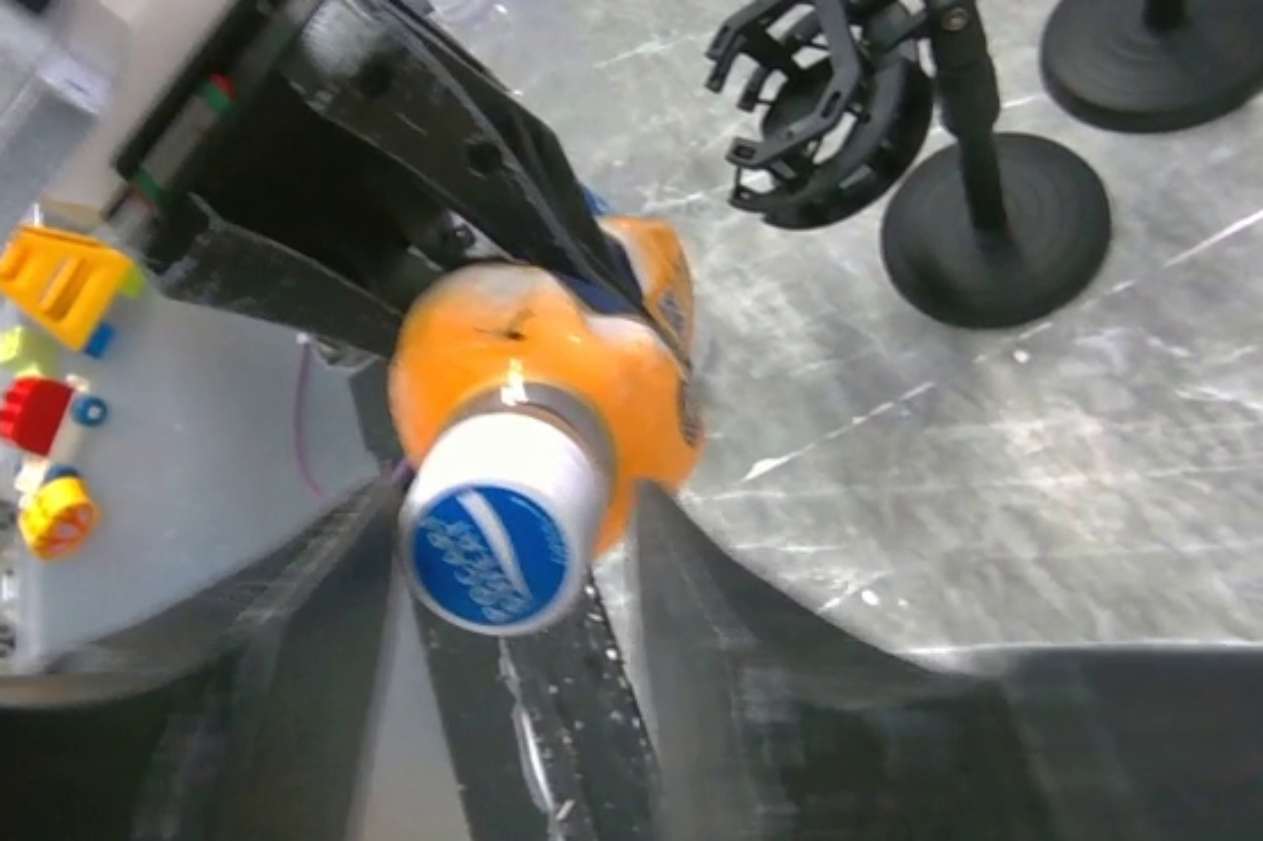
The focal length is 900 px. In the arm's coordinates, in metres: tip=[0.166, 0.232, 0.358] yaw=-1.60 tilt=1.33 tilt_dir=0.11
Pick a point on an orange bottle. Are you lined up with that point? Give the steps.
Orange bottle: at (565, 354)
Spot straight below the gripper: (514, 494)
Gap right in the picture ≈ 0.006 m
Gap up in the picture ≈ 0.027 m
Picture right, in the arm's axes = (cos(yaw), sin(yaw)) = (cos(-1.60), sin(-1.60)) = (-0.029, -1.000)
Picture up, in the arm's axes = (-sin(yaw), cos(yaw)) = (1.000, -0.029)
Move = gap right · picture right + gap up · picture up = 0.006 · (-0.029, -1.000) + 0.027 · (1.000, -0.029) = (0.027, -0.007) m
Goal = tip + move = (0.166, 0.232) + (0.027, -0.007) = (0.193, 0.225) m
Distance to move = √(0.027² + (-0.007)²) = 0.028 m
Lined up (within 0.02 m)? 0.028 ≥ 0.02, so no
